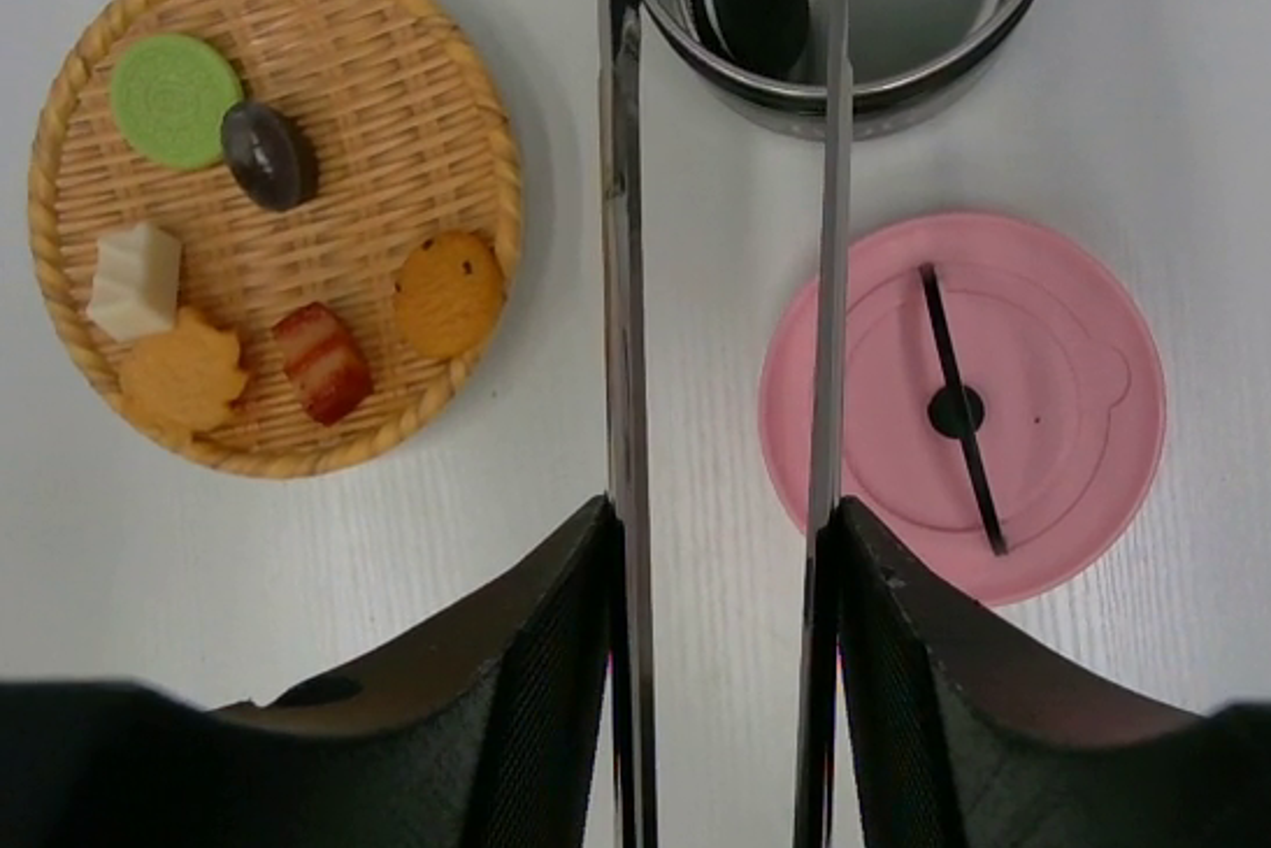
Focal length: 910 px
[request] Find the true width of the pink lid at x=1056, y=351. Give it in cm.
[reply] 9.4
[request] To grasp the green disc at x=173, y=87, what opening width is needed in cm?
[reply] 3.8
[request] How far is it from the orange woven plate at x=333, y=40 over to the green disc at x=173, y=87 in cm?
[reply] 5.6
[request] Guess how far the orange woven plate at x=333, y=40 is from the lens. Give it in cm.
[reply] 30.1
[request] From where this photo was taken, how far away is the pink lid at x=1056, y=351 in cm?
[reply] 27.5
